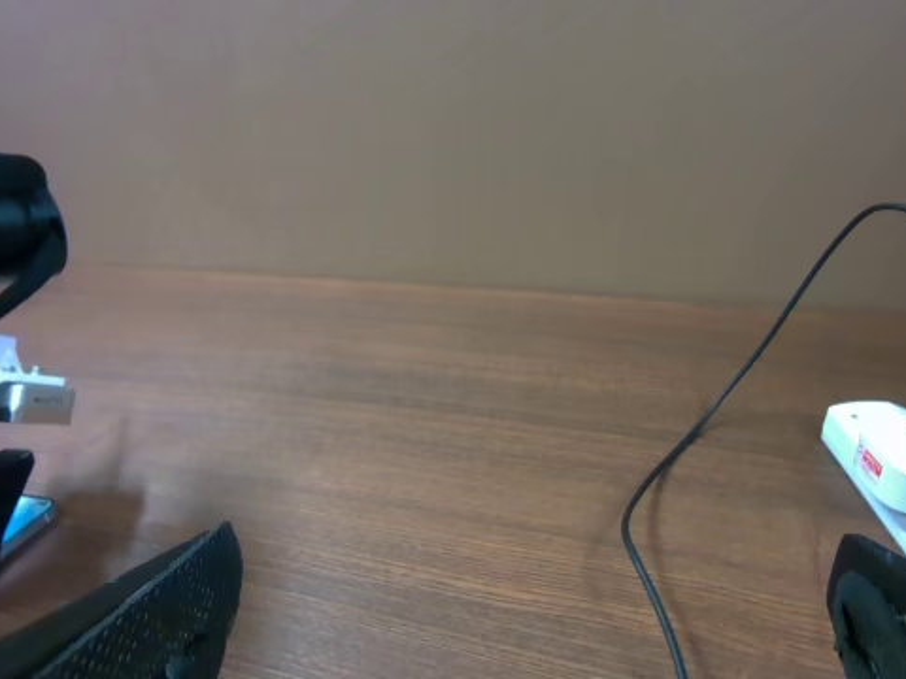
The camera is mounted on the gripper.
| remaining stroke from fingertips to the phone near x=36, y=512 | 0.21m |
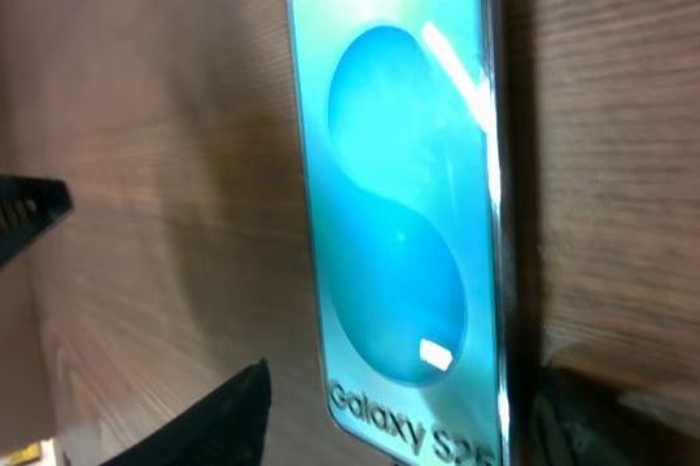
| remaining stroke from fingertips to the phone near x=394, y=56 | 0.04m |
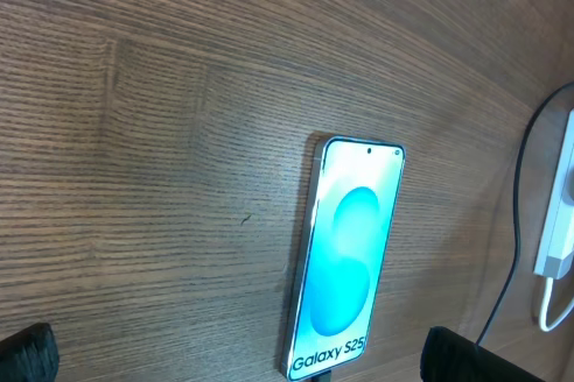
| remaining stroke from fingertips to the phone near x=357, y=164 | 0.13m |
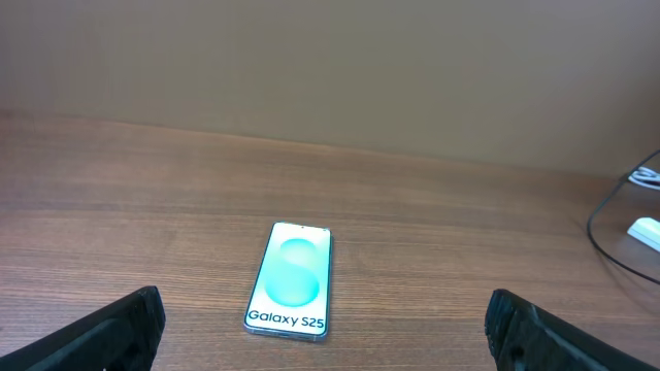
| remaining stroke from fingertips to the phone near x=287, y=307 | 0.14m |
